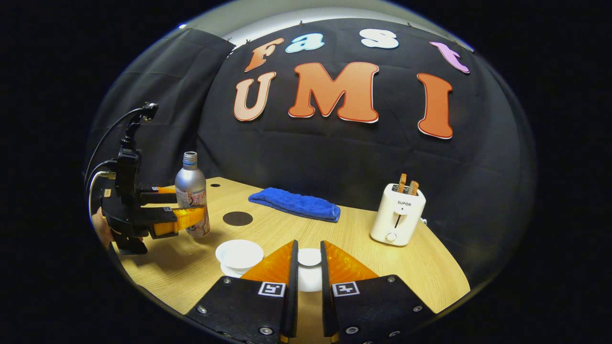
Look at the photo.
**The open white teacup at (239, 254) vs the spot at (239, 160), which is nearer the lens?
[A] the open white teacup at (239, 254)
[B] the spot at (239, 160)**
[A] the open white teacup at (239, 254)

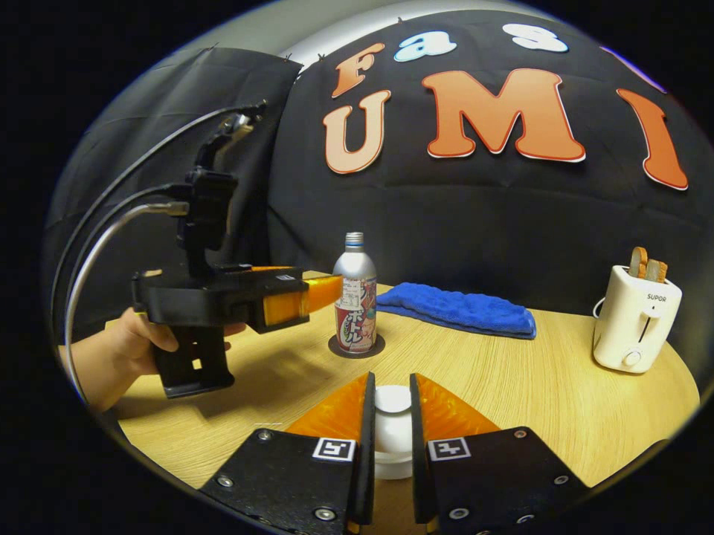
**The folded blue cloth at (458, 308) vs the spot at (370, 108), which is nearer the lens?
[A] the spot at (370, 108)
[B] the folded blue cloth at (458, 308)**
[B] the folded blue cloth at (458, 308)

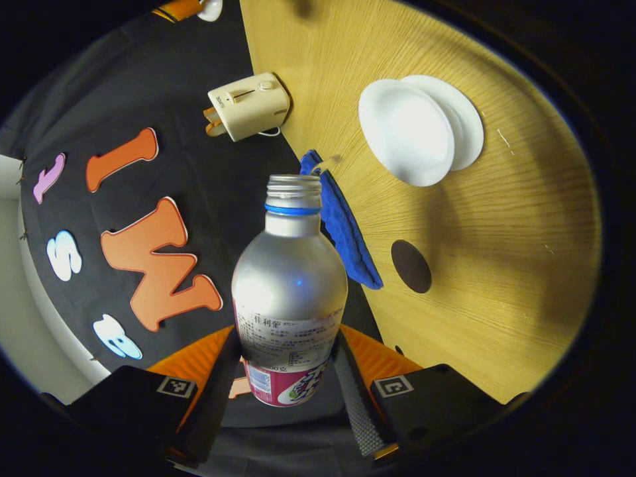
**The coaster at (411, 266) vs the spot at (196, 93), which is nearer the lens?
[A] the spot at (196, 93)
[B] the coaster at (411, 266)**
[B] the coaster at (411, 266)

